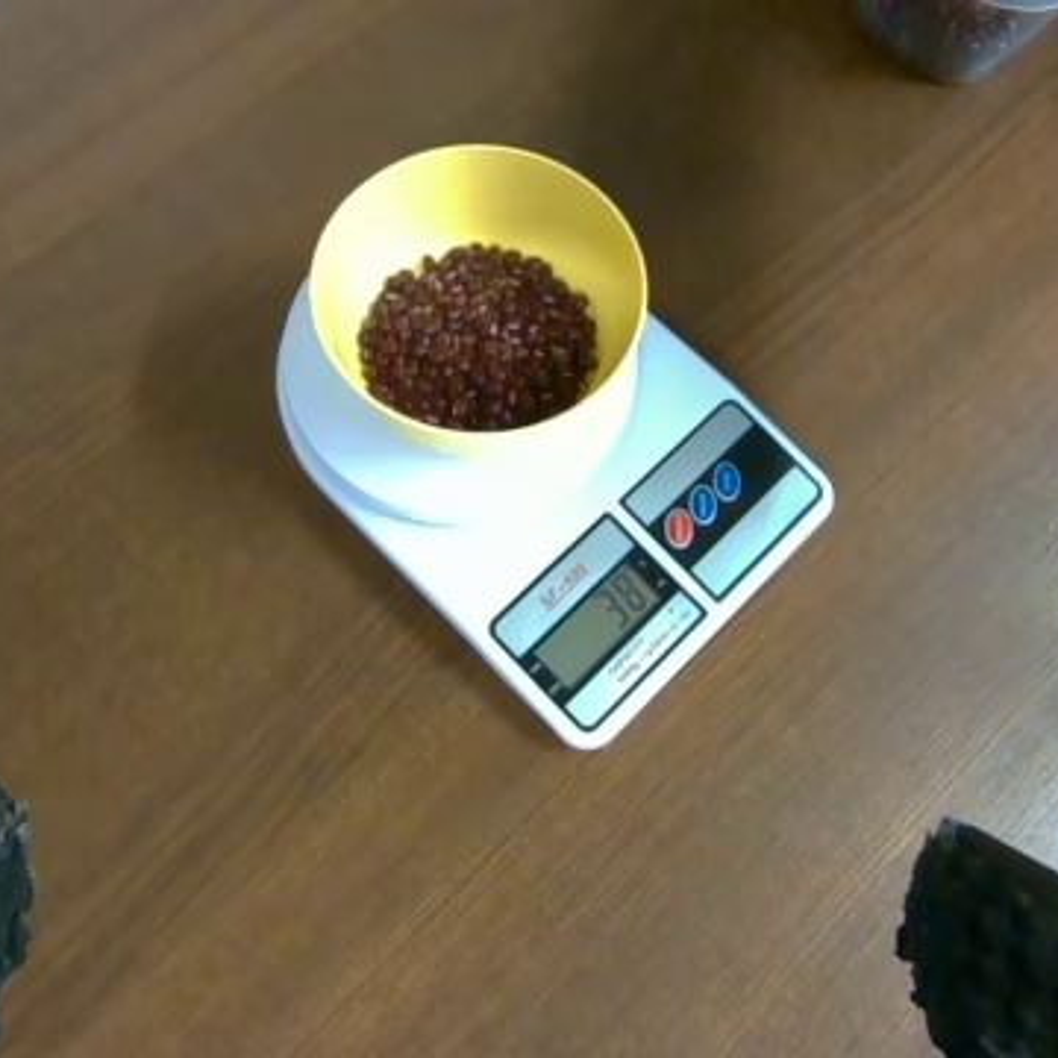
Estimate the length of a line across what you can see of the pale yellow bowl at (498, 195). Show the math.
True size ≈ 12.1 cm
Edge pixels: (309, 294), (644, 304)
Size in the image = √((644 − 309)² + (304 − 294)²) = 335 px
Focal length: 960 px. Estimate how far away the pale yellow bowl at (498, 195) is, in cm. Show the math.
Distance from the camera = focal length × true size ÷ size in the image = 960 × 12.1 ÷ 335 = 34.7 cm
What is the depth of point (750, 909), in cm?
35.2
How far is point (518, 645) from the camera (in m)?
0.362
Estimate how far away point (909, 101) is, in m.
0.478
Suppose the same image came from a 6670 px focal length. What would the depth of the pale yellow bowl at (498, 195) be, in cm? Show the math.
Distance from the camera = focal length × true size ÷ size in the image = 6670 × 12.1 ÷ 335 = 240.9 cm
